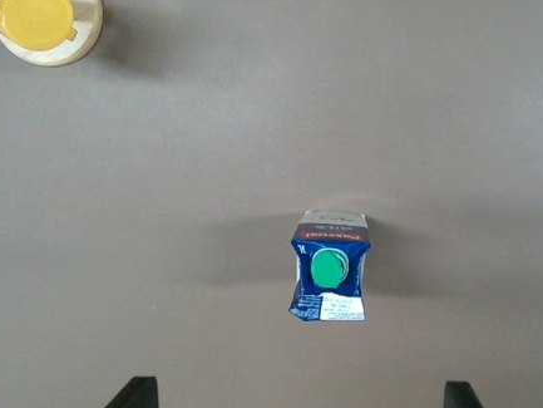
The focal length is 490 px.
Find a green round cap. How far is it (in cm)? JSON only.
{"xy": [330, 263], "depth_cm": 41.5}
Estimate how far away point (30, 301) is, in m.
0.644
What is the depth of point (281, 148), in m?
0.608
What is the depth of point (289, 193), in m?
0.617
